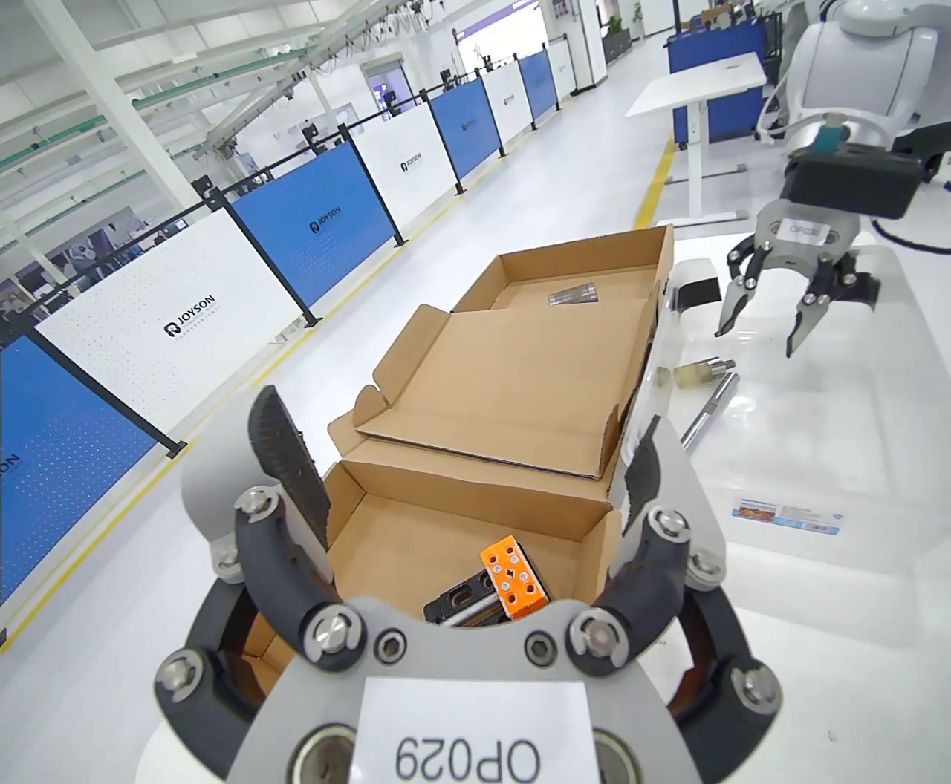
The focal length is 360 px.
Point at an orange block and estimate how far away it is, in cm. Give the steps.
Location: (513, 575)
Opposite edges: (494, 587), (531, 568)
Size in pixels = sqrt((531 - 494)^2 + (587 - 568)^2) = 42 px
Real size ≈ 3.2 cm
Depth = focal length * real size / size in pixels = 360 * 3.2 / 42 = 27.4 cm
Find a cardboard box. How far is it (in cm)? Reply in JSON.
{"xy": [475, 416], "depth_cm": 42.9}
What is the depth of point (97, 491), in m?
2.110
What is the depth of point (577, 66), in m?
6.201
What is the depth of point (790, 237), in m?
0.278
